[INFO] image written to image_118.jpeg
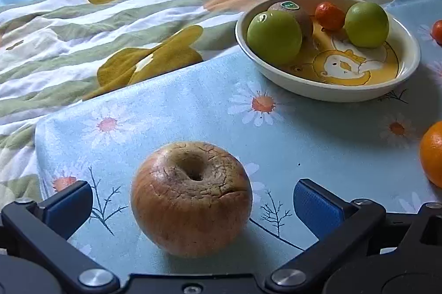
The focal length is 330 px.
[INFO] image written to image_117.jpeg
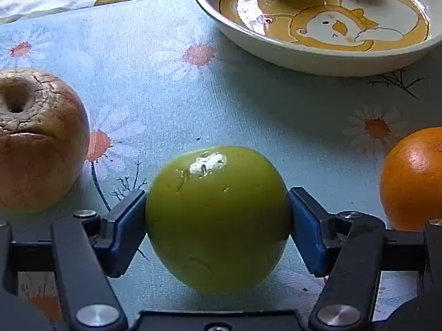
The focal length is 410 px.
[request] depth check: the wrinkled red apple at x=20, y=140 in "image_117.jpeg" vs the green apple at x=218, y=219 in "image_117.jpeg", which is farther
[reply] the wrinkled red apple
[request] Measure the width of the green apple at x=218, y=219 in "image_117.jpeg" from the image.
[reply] 1.8 inches
